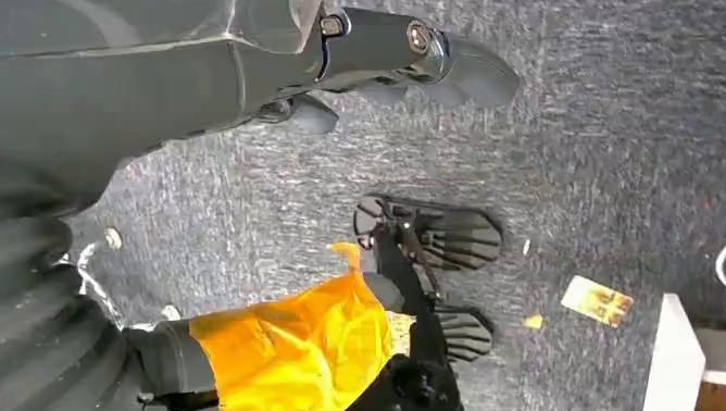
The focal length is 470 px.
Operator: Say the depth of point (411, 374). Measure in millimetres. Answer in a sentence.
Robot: The camera is separated from point (411, 374) by 374 mm.
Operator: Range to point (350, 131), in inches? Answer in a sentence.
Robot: Point (350, 131) has a depth from the camera of 28.5 in.
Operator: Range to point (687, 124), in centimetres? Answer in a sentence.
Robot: In this image, the depth of point (687, 124) is roughly 53.0 cm.
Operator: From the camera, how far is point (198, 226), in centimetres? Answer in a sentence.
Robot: Measured from the camera, point (198, 226) is 92.4 cm away.
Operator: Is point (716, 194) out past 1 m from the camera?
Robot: No
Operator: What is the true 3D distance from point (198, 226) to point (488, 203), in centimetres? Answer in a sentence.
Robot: The distance separating point (198, 226) and point (488, 203) is roughly 56.4 cm.
